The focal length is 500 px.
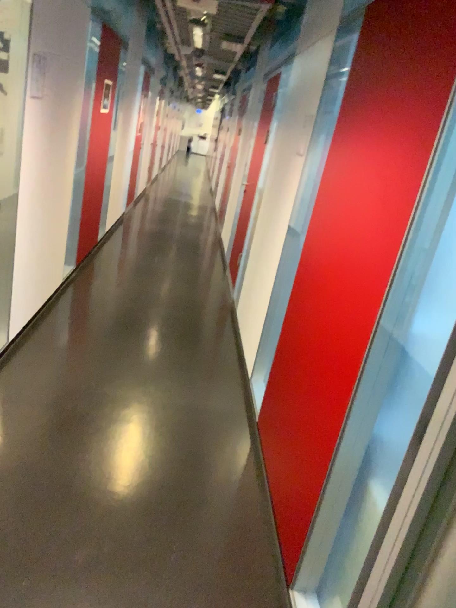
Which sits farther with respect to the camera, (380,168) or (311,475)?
(311,475)

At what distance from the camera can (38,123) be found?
9.63 ft

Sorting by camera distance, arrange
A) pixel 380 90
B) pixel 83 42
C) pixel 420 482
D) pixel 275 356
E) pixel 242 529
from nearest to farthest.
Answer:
pixel 420 482 → pixel 380 90 → pixel 242 529 → pixel 275 356 → pixel 83 42

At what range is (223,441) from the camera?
2.68 meters

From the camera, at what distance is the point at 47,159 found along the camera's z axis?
3271mm

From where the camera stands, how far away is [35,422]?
2.49m

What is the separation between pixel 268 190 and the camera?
137 inches

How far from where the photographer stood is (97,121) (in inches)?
182

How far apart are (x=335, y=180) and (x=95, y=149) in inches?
129

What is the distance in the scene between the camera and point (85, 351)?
3324mm

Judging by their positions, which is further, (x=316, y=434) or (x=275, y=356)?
(x=275, y=356)

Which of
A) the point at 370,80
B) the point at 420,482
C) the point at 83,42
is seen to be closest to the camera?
the point at 420,482

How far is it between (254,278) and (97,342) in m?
1.18

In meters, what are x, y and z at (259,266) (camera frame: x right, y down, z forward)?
(0.21, -0.21, 3.39)

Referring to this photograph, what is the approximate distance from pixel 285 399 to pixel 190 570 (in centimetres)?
77

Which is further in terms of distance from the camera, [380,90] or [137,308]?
[137,308]

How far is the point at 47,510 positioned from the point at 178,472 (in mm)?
615

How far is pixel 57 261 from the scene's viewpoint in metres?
4.05

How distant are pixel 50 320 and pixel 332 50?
256cm

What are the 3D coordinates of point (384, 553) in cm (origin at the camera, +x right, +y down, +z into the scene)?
(29, 47, 91)

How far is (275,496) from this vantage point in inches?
82.2

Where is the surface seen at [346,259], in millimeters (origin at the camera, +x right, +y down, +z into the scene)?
(418, -135, 1755)

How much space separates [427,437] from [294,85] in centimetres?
281
